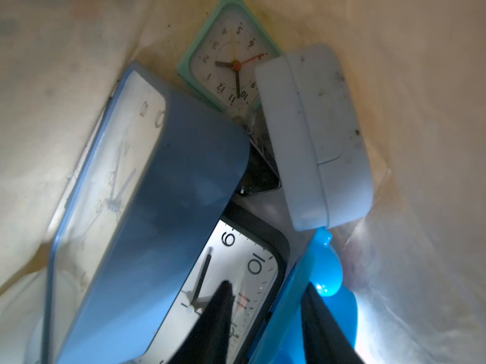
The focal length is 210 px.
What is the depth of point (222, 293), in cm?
8.4
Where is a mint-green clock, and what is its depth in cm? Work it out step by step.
Pixel: (233, 43)
Opposite edges: (207, 98), (260, 25)
Apparent size = √((260 - 207)² + (98 - 25)²) = 90 px
True size ≈ 7.4 cm
Depth = focal length · true size / apparent size = 210 · 7.4 / 90 = 17.3 cm
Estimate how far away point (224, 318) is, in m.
0.079
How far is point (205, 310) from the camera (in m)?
0.075
